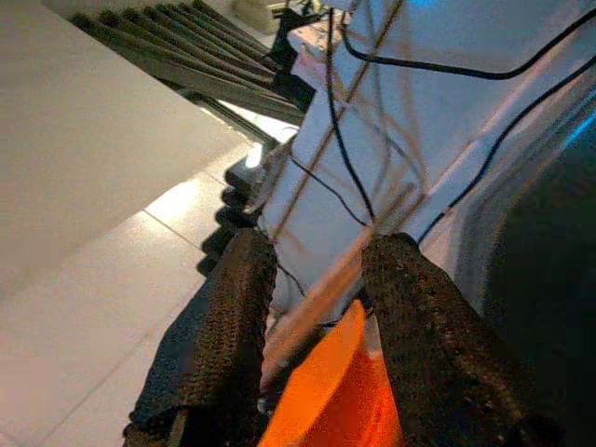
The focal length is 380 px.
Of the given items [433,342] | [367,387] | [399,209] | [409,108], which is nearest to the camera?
[433,342]

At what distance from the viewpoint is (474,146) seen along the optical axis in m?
0.444

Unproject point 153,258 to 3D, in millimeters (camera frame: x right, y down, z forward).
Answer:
(-381, 106, 978)

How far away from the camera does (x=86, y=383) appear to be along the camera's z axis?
0.768m

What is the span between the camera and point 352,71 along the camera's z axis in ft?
1.451

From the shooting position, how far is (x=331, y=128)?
0.501m

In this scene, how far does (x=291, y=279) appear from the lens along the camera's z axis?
0.725m

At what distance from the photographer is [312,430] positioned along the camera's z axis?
0.243 meters

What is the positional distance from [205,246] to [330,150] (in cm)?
45.2

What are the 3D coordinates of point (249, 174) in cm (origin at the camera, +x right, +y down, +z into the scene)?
(-9.2, -8.4, 71.2)

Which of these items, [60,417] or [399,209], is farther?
[60,417]

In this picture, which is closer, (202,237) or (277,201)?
(277,201)

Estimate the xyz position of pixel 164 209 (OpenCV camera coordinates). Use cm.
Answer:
(-38.9, -2.4, 108.5)

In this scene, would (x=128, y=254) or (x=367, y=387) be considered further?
(x=128, y=254)

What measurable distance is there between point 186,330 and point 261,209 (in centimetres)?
57.8

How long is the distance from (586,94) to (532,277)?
0.167 metres

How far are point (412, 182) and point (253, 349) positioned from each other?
1.563ft

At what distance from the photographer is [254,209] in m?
0.602

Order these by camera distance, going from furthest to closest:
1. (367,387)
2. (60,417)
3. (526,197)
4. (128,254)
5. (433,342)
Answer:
1. (128,254)
2. (60,417)
3. (526,197)
4. (367,387)
5. (433,342)

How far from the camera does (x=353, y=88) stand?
1.504 ft

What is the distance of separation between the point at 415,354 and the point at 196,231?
1051mm

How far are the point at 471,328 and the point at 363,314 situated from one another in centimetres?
27.4

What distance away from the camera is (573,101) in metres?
0.339
